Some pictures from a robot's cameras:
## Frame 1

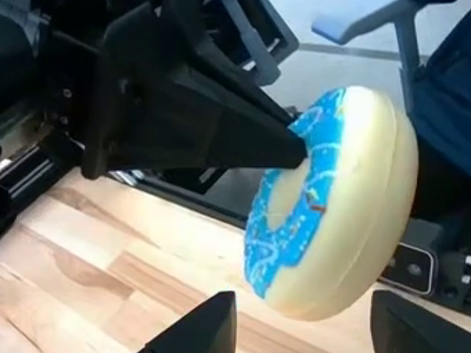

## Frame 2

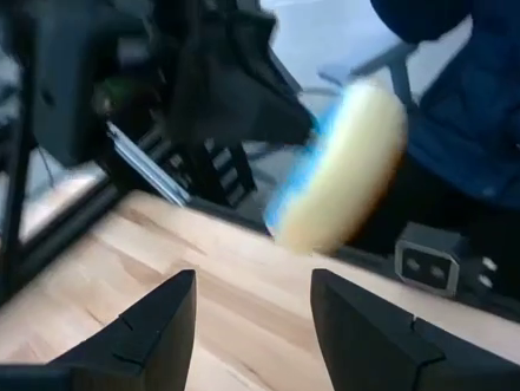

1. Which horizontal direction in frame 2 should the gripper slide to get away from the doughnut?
left
